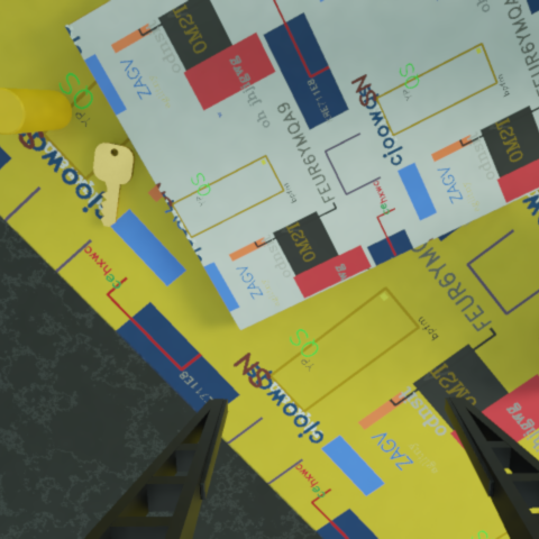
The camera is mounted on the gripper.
<question>Which way and how far, horizontally and vertically, to line the fingers up with the cylinder?</question>
<answer>It needs 126 mm to the left and 90 mm up.</answer>
<question>Current distance from fingertips to the book?</question>
<answer>I'd put it at 149 mm.</answer>
<question>In the end effector's frame, where vertically is the key compared with the gripper's line of pointing?</question>
<answer>Move 59 mm up.</answer>
